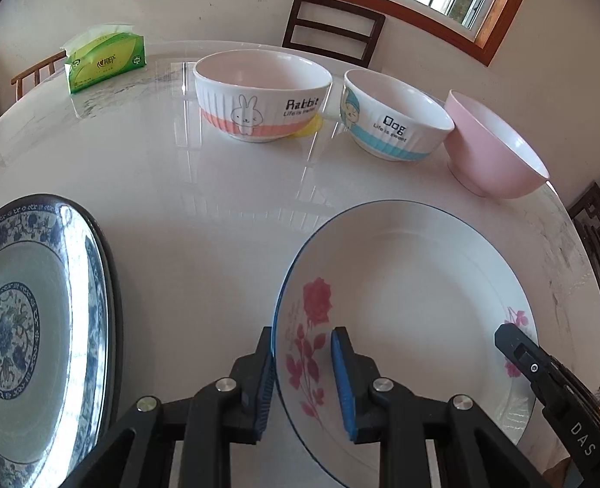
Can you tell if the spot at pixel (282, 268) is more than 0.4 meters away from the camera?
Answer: no
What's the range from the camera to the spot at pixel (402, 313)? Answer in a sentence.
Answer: The camera is 0.147 meters from the spot at pixel (402, 313).
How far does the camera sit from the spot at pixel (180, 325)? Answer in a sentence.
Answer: It's about 0.121 meters away.
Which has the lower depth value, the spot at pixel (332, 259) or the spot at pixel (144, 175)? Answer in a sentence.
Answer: Pretty sure it's the spot at pixel (332, 259).
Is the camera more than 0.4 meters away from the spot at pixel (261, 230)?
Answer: no
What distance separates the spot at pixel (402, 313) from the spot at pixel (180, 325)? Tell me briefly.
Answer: 0.126 meters
